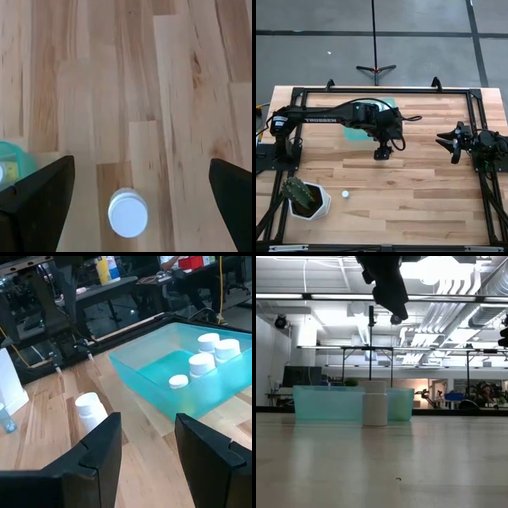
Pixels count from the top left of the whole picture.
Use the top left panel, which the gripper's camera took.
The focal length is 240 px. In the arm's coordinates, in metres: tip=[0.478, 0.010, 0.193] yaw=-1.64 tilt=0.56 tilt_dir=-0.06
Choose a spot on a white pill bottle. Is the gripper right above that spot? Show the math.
White pill bottle: pixel (127, 212)
Going straight down, the gripper lands at: (134, 177)
Error right in the picture ≈ -0.008 m
Error up in the picture ≈ -0.034 m
Picture right, in the arm's axes = (cos(yaw), sin(yaw)) = (cos(-1.64), sin(-1.64)) = (-0.069, -0.998)
Picture up, in the arm's axes = (-sin(yaw), cos(yaw)) = (0.998, -0.069)
Move = error right * picture right + error up * picture up = -0.008 * (-0.069, -0.998) + (-0.034) * (0.998, -0.069) = (-0.033, 0.010) m
Goal = tip + move = (0.478, 0.010) + (-0.033, 0.010) = (0.445, 0.020) m
Distance to move = sqrt((-0.033)^2 + 0.010^2) = 0.034 m
Lined up (within 0.02 m)? 0.034 >= 0.02, so no
